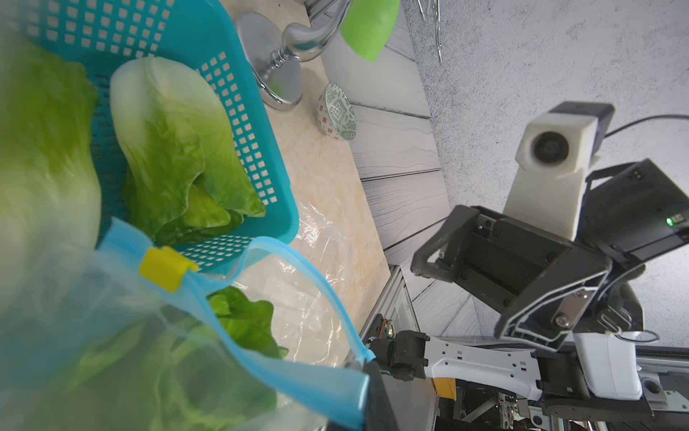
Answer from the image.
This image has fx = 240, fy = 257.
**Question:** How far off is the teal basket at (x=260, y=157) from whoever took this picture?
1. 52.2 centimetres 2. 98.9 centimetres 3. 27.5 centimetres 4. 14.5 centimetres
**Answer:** 3

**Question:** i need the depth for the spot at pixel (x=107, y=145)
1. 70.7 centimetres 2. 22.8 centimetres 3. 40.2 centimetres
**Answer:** 2

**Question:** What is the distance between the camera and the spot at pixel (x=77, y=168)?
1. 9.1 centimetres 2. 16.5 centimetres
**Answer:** 2

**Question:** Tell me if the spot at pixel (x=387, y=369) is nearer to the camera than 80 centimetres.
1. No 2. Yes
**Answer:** 2

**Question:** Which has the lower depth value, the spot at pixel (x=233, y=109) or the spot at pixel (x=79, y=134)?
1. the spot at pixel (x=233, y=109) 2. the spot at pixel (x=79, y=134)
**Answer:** 2

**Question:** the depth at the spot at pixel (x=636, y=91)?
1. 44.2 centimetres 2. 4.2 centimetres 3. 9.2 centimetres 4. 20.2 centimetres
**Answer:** 1

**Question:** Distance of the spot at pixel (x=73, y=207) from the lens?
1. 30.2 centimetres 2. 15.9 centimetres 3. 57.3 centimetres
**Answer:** 2

